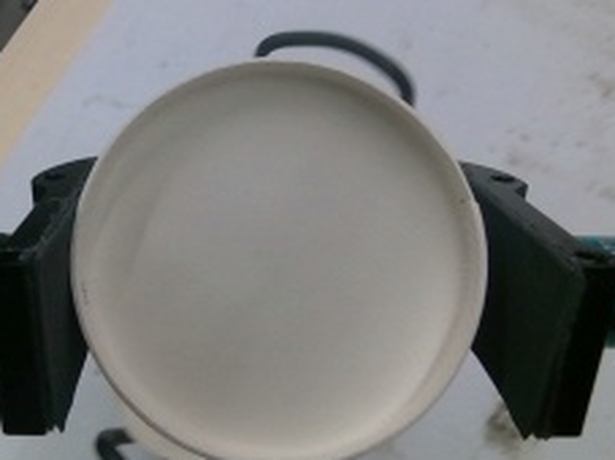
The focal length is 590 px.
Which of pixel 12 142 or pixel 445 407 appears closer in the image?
pixel 445 407

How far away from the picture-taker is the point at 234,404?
83 millimetres

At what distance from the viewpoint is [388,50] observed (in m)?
0.388

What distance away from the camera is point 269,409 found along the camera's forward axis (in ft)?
0.273

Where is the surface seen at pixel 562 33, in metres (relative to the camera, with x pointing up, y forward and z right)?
(0.125, 0.390, 0.158)

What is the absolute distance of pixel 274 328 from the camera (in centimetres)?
8.5

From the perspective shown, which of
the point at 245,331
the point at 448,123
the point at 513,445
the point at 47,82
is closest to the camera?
the point at 245,331

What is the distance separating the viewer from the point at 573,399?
0.280 feet

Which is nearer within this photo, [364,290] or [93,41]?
[364,290]

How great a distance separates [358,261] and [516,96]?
324 mm

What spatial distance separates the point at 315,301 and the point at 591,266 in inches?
1.39

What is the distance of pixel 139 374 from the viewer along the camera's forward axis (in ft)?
0.268

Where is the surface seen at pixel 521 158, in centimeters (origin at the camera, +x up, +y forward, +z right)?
(4.2, 36.1, 12.2)

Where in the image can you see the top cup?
(283, 263)

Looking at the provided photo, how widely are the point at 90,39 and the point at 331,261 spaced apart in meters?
0.374

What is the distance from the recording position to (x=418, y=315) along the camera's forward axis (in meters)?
0.087

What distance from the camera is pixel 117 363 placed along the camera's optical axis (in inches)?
3.20
